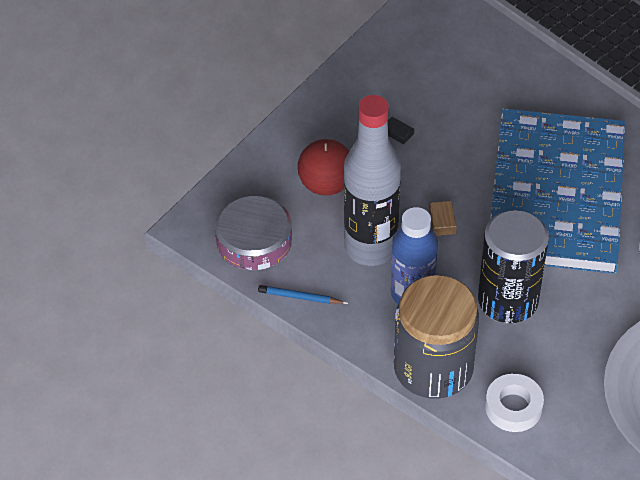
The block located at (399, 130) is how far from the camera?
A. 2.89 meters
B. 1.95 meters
B.
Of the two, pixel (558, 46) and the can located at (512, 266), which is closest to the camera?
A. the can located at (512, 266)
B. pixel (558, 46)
A.
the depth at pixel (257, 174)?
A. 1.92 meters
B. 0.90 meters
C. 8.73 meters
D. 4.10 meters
A.
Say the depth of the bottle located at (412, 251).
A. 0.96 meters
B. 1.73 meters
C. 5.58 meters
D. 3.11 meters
B.
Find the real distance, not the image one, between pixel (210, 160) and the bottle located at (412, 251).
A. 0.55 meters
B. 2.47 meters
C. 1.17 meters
C.
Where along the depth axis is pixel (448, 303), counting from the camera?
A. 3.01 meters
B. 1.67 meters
B.
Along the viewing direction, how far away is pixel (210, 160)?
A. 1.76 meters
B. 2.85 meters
B.
